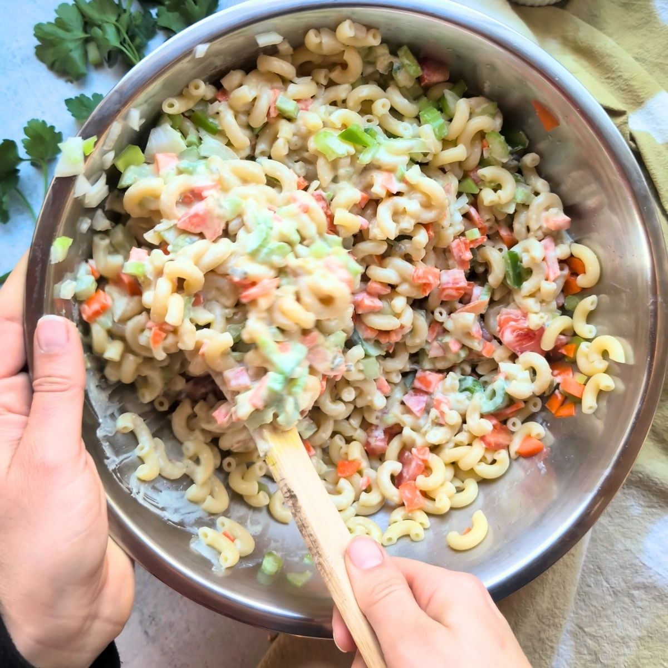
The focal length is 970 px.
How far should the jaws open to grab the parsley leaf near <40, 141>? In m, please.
0.026 metres
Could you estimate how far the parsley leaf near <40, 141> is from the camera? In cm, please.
52.2 centimetres
